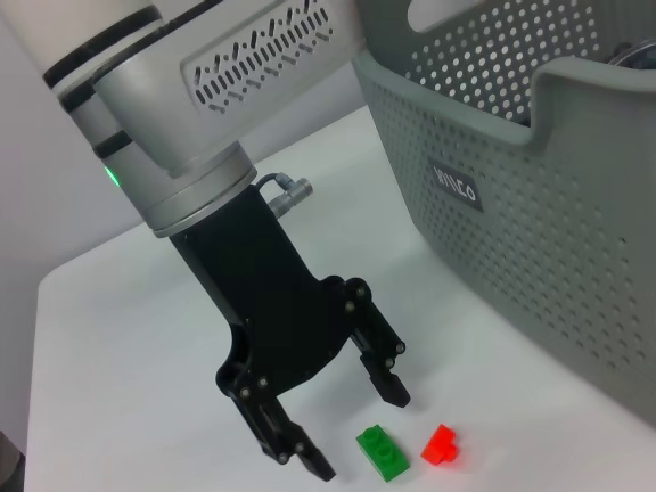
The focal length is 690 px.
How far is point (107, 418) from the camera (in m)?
0.523
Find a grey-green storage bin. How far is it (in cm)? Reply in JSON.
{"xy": [540, 213], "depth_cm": 30.8}
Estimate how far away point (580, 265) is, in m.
0.303
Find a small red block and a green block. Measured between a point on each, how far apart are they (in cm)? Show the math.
Small red block: pixel (440, 450), depth ~ 36.1 cm
Green block: pixel (378, 447), depth ~ 38.3 cm
Gap in the image plane ~ 3.0 cm
Depth gap = 38.3 - 36.1 = 2.2 cm
Total distance = sqrt(gap in the image plane**2 + depth gap**2) = sqrt(3.0**2 + 2.2**2) = 3.7 cm
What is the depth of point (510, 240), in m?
0.352
